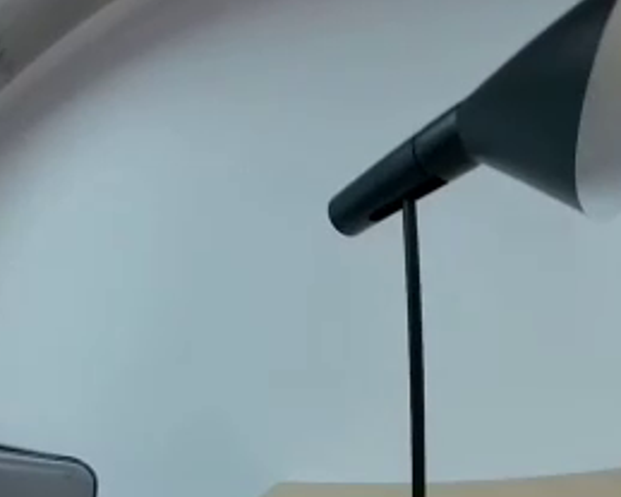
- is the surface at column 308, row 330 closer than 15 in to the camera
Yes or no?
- no
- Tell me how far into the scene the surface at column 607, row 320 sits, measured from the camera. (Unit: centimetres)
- 61 cm
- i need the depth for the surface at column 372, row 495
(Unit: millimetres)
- 600 mm
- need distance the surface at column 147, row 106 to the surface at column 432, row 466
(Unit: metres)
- 1.40 m
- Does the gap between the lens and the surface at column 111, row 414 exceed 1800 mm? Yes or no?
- no
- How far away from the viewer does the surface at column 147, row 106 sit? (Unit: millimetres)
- 1250 mm
